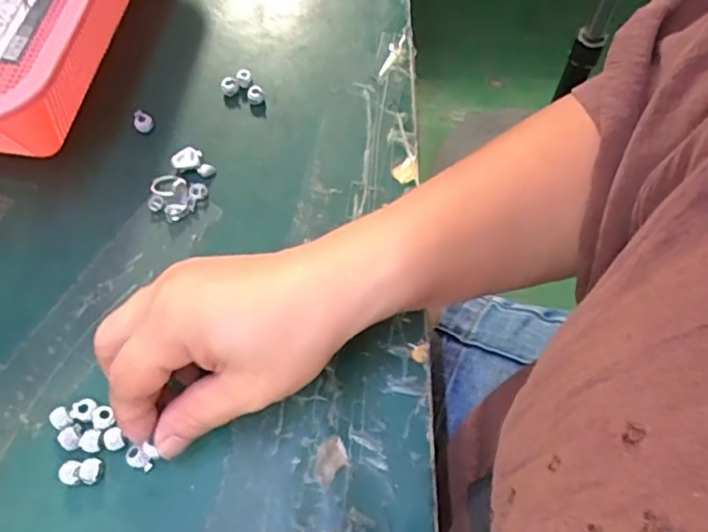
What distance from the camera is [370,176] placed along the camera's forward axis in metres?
0.35

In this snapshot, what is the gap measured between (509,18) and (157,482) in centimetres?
143.2

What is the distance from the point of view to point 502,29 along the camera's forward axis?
142.4 centimetres

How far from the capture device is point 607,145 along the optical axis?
27.5cm

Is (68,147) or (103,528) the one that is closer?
(103,528)

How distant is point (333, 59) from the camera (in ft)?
1.28

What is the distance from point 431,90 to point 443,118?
2.98 inches

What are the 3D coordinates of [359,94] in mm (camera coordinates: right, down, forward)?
(3, -108, 380)

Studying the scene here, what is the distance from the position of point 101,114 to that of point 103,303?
127 mm

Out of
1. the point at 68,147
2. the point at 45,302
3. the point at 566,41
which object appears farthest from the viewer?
the point at 566,41

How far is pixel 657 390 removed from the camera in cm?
17.4

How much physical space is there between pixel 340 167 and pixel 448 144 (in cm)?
98.3

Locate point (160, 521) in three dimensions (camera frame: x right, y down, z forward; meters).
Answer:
(-0.088, 0.116, 0.275)

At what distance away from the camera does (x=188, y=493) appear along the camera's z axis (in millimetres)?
280

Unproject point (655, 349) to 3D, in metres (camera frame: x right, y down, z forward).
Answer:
(0.089, 0.025, 0.179)

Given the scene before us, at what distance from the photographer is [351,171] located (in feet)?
1.16

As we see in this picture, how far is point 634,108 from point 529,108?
1089mm

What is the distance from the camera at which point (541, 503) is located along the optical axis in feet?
0.66

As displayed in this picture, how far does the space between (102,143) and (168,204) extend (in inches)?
2.62

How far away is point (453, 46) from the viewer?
1.33m

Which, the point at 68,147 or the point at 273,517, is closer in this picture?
the point at 273,517

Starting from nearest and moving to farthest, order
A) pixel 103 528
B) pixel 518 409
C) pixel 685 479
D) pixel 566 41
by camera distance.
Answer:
pixel 685 479, pixel 518 409, pixel 103 528, pixel 566 41

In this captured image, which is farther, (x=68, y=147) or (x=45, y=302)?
(x=68, y=147)
